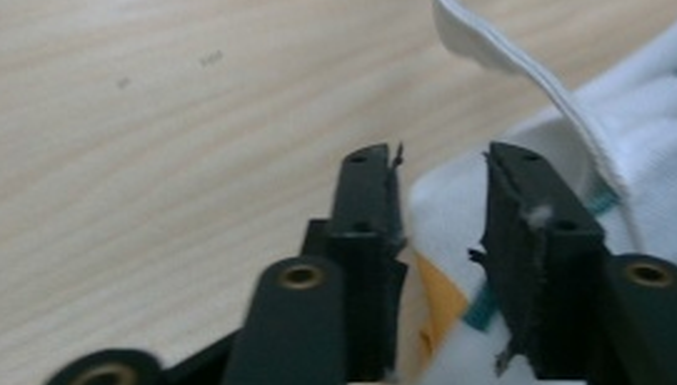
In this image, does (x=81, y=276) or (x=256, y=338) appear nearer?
(x=256, y=338)

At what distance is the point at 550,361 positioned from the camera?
7.8cm

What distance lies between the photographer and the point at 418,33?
0.227 meters

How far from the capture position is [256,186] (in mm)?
195

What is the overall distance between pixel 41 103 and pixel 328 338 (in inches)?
7.15

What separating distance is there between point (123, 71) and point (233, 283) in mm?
94

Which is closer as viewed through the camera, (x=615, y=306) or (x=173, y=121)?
(x=615, y=306)

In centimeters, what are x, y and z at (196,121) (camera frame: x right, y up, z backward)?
(-5.2, 2.6, -20.4)

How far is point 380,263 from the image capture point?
0.261 feet

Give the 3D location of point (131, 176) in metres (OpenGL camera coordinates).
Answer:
(-0.070, 0.006, -0.194)

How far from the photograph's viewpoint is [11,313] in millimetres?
173

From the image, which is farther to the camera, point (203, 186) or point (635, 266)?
point (203, 186)

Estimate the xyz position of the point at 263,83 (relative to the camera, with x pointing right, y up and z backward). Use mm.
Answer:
(-29, 43, -213)

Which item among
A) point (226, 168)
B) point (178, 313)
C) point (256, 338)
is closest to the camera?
point (256, 338)

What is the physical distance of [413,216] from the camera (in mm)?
190

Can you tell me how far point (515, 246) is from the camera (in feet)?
0.278

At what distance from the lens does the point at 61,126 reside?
200mm

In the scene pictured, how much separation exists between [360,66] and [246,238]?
84 mm

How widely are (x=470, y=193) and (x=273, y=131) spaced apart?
0.076 meters

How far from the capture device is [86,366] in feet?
0.215

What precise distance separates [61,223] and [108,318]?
0.036m

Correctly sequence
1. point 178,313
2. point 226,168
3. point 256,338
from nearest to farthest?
point 256,338 < point 178,313 < point 226,168
